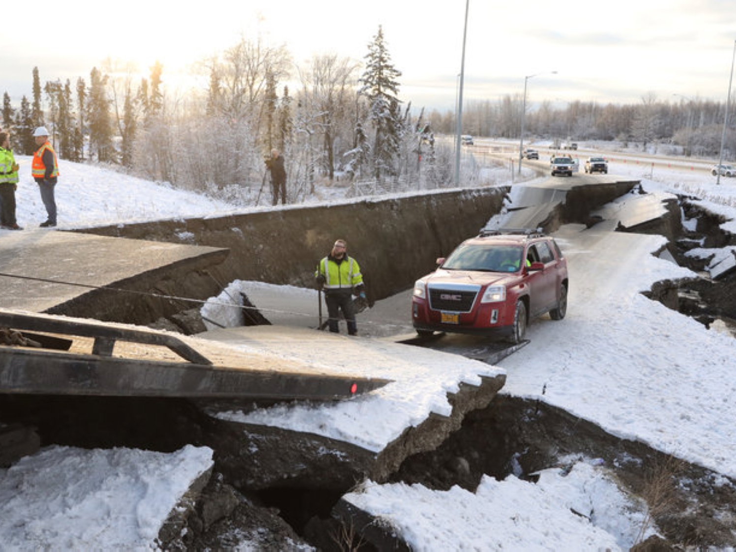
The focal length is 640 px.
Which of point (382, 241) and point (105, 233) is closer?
point (105, 233)

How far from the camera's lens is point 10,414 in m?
5.22

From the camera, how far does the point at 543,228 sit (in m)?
26.5

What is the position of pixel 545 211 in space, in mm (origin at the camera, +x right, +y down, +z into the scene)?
(7914, -2897, 28053)

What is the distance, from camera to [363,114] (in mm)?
67484

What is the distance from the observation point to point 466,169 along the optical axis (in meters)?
64.9

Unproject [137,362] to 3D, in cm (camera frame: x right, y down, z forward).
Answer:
(-155, 58, 445)

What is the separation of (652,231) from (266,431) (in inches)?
1046

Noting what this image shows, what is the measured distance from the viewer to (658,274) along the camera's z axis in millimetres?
18576

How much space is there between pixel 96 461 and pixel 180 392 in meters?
0.86

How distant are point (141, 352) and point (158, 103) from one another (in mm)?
78950

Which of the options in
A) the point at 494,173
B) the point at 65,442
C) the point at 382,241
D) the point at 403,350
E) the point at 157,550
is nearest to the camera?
the point at 157,550

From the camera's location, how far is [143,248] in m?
9.28

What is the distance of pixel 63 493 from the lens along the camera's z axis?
465cm

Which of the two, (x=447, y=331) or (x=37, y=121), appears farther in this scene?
(x=37, y=121)

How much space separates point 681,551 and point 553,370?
4160 millimetres

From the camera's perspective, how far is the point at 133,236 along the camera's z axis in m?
11.3

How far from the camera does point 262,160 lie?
55219 mm

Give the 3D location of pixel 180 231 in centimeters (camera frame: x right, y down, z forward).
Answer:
(-343, -81, 1207)

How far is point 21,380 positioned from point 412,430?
3691 mm

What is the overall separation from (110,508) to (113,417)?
1111 mm

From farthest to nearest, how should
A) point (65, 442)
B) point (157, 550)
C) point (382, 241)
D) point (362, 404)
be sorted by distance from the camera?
point (382, 241) > point (362, 404) > point (65, 442) > point (157, 550)

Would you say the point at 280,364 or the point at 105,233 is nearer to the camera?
the point at 280,364
